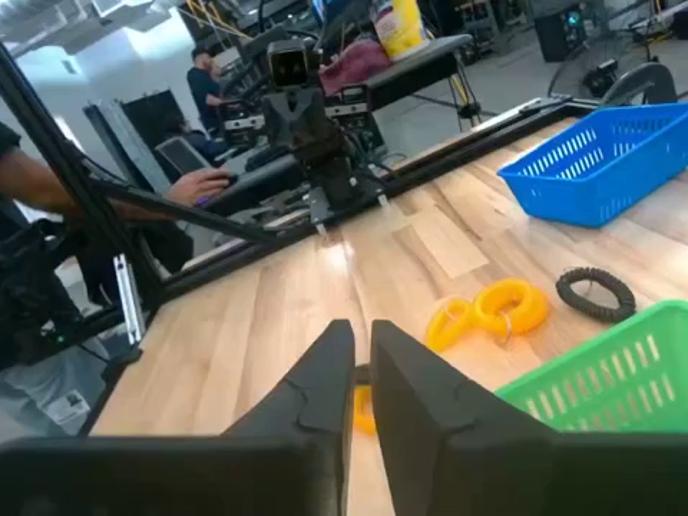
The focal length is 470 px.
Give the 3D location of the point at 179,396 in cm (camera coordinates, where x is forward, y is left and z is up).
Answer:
(49.1, 17.8, -15.0)

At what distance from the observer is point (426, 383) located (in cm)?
7.5

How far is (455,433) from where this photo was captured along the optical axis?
6.2cm

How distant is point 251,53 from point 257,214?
0.500 metres

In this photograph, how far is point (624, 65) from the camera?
263.6 centimetres

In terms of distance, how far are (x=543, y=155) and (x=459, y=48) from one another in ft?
1.955

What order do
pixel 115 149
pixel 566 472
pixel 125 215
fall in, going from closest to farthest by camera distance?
pixel 566 472
pixel 125 215
pixel 115 149

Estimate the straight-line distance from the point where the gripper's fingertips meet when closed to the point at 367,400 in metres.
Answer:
0.265

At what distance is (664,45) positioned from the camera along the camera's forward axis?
3.947 m

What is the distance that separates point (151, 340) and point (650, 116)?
67.4 cm

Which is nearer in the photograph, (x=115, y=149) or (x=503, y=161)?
(x=503, y=161)

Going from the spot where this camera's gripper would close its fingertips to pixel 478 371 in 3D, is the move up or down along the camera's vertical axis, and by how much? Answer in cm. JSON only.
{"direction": "down", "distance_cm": 6.4}

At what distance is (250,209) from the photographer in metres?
1.113

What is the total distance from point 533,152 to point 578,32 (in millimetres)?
5428

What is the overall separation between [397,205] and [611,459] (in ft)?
2.231

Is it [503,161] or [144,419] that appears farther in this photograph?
[503,161]

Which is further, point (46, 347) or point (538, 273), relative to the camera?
point (46, 347)

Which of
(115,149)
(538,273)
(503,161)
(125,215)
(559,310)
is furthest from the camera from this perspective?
(115,149)

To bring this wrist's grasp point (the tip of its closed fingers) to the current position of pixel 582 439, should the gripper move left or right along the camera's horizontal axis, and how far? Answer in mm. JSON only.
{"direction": "right", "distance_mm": 16}

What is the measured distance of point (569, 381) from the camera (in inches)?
9.16

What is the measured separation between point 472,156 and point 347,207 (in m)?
0.213

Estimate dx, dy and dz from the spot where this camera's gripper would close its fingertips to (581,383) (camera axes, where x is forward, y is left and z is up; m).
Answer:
(0.126, -0.113, -0.043)

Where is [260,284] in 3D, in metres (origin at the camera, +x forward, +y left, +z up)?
(0.674, 0.124, -0.039)

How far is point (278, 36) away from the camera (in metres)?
0.599

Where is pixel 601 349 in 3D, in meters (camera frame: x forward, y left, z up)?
(0.237, -0.128, -0.045)

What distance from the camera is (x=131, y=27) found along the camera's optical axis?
15.582 ft

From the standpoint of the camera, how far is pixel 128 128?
4954 mm
